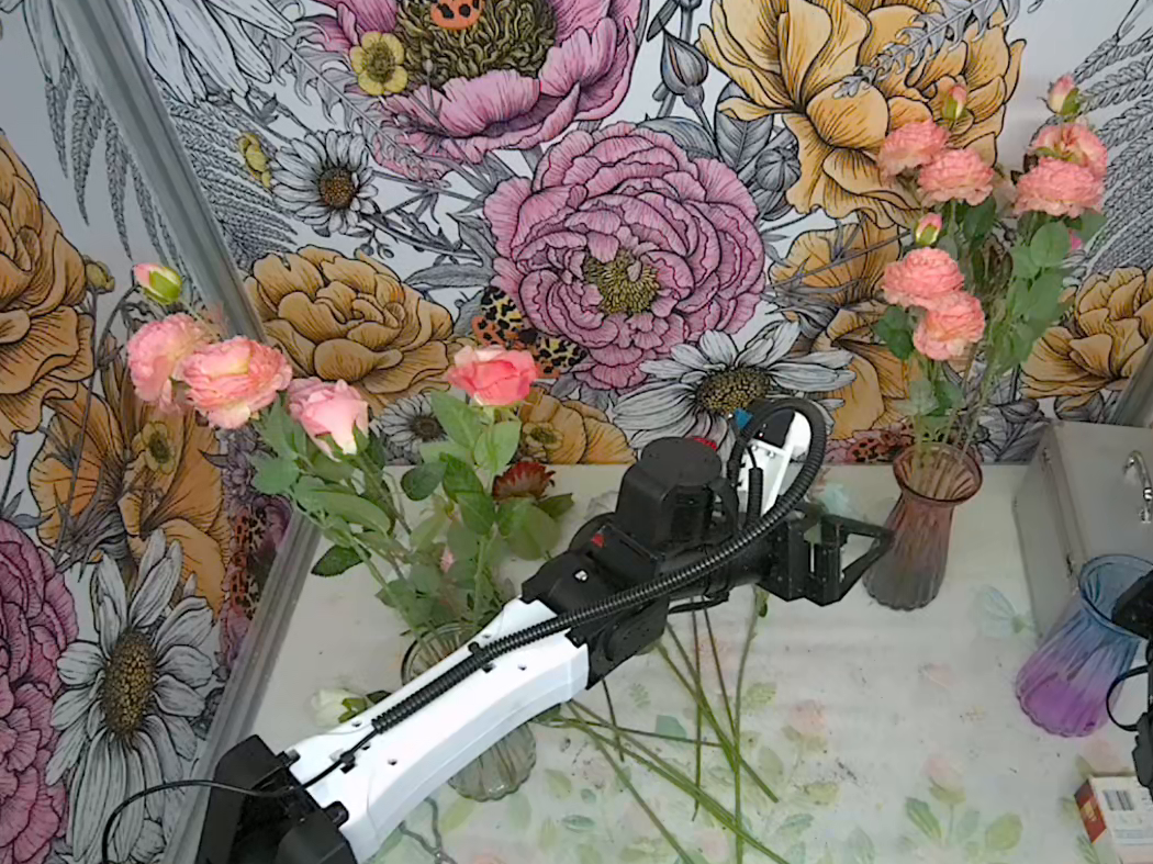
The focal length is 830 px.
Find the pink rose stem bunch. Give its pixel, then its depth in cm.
(310, 435), 66.6 cm
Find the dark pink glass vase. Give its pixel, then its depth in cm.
(929, 478), 98.2 cm
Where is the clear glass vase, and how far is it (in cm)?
(502, 773), 90.2 cm
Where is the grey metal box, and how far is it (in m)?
(1075, 498), 0.995 m
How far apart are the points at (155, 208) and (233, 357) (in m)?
0.433
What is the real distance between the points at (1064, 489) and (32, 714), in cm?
109.7
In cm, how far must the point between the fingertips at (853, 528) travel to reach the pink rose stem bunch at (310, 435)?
45.0
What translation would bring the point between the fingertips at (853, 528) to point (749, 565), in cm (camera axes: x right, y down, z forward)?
-9.5, 3.0, -7.2
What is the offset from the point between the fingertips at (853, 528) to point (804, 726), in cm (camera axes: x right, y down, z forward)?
-0.1, 22.5, 26.6
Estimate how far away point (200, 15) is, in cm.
81.3
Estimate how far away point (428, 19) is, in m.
0.824
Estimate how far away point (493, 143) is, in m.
0.917
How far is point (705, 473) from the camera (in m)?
0.558
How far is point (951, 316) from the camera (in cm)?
81.8
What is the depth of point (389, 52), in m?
0.844
